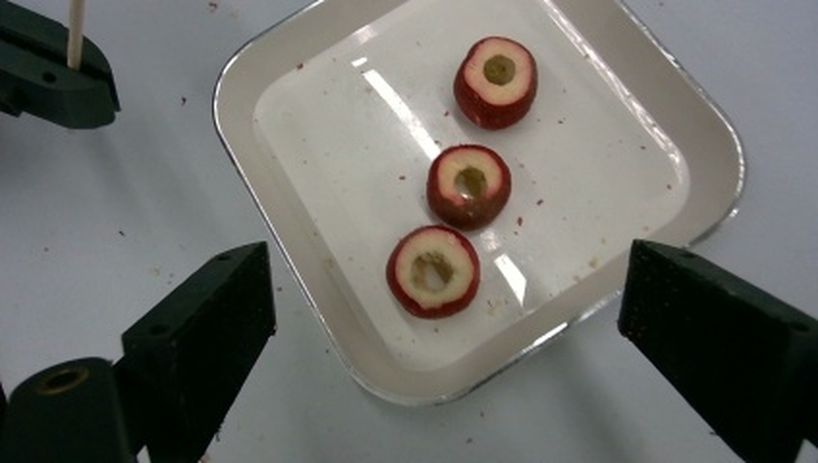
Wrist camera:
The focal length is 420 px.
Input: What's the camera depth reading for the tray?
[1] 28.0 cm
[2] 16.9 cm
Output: [2] 16.9 cm
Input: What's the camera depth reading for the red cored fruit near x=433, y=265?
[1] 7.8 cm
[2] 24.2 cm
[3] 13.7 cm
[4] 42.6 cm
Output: [3] 13.7 cm
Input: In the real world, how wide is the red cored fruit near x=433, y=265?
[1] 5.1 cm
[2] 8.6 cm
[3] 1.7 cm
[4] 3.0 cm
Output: [4] 3.0 cm
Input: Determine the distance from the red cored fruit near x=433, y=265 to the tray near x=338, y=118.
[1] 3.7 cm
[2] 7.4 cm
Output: [2] 7.4 cm
